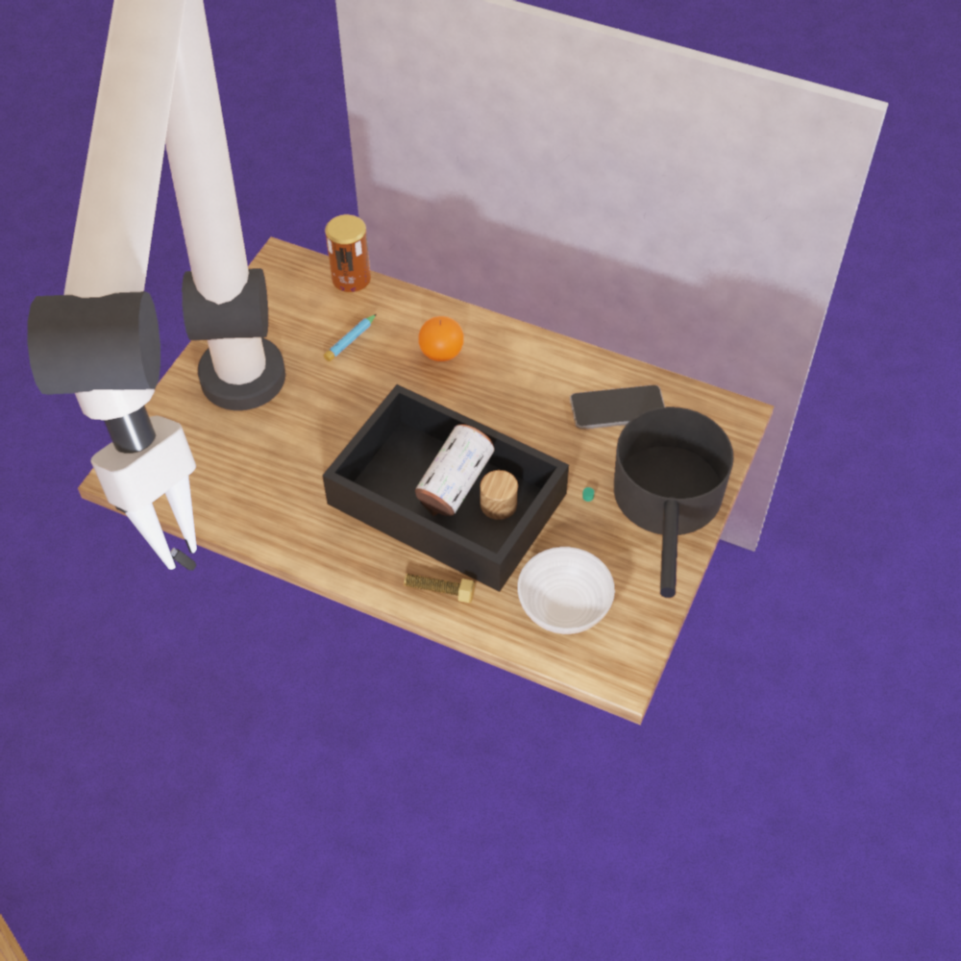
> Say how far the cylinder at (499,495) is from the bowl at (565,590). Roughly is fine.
17 cm
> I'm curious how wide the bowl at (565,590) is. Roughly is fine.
13 cm
